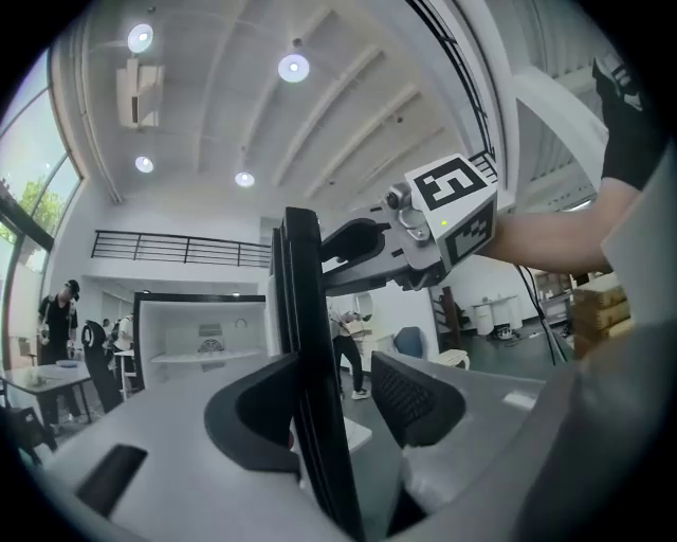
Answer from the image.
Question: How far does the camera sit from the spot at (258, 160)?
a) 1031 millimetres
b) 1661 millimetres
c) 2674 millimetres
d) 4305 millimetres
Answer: d

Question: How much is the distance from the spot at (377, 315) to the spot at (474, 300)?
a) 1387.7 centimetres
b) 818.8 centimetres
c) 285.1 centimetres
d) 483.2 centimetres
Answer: c

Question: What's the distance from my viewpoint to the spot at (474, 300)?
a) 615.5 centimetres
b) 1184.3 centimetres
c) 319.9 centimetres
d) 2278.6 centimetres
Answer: c

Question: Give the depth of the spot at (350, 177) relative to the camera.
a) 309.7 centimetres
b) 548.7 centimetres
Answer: b

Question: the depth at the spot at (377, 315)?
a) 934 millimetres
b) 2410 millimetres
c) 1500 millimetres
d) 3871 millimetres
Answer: b

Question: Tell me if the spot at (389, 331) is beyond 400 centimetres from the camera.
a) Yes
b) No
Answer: b

